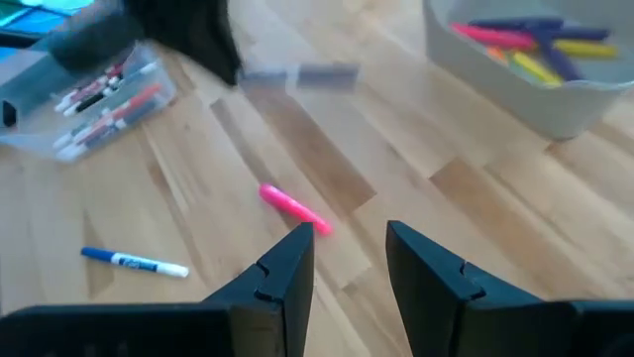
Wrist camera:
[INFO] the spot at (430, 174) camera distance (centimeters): 30
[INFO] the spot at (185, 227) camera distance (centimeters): 34
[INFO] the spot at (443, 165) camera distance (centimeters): 30
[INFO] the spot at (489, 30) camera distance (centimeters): 34
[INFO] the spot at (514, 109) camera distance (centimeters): 29
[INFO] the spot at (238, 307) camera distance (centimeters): 4
